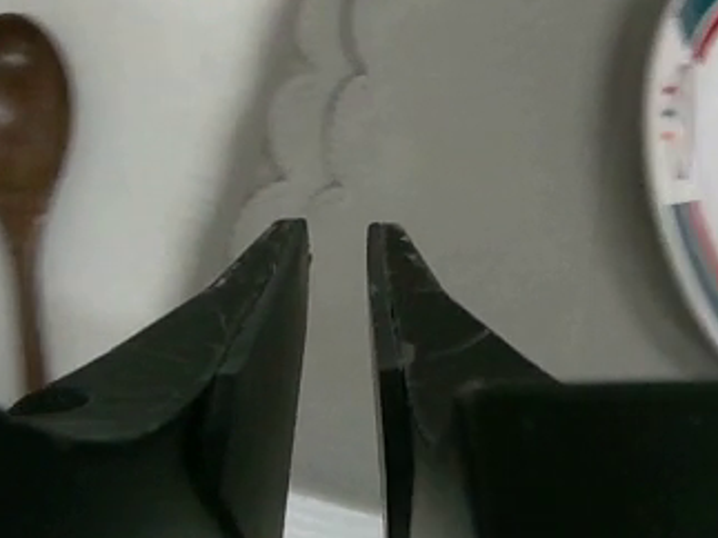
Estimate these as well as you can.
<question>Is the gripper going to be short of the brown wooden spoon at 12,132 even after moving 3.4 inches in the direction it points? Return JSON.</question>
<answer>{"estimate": false}</answer>
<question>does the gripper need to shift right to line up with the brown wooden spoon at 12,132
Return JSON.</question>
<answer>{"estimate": false}</answer>
